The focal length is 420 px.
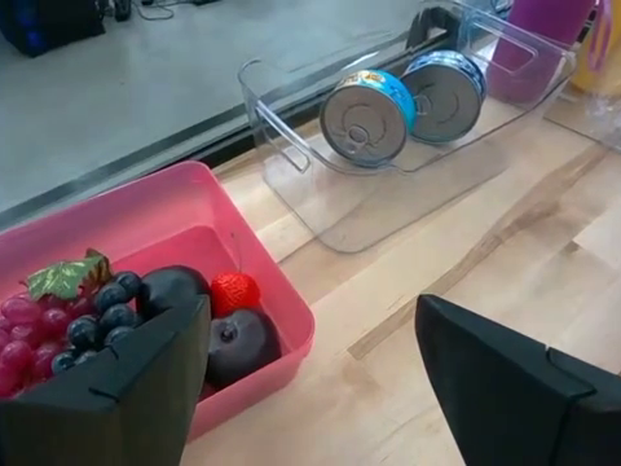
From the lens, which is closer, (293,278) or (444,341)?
(444,341)

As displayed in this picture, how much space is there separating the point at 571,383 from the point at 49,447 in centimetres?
7.1

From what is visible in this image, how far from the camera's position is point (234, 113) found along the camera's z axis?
1.909 meters

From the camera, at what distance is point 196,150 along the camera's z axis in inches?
16.37

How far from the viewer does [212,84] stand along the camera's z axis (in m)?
2.061

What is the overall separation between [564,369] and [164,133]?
192.4cm

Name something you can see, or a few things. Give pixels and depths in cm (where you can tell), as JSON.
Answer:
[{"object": "pink bin", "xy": [269, 304]}, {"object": "small red fruit", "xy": [233, 291], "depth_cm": 28.9}]

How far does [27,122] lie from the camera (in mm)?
1846

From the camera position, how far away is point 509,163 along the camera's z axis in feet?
1.451

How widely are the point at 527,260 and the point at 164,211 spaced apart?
311 millimetres

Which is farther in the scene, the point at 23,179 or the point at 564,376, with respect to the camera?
the point at 23,179

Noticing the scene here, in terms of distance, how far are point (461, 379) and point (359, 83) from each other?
1.080 feet

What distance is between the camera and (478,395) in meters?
0.083

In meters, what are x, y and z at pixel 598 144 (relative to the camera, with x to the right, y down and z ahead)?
(0.302, -0.093, 0.464)

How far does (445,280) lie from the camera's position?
351mm

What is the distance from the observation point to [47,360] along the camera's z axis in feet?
0.823

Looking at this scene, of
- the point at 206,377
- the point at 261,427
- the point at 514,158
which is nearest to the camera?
the point at 206,377

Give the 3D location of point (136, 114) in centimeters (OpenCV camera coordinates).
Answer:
(-81.2, -55.2, 189.4)
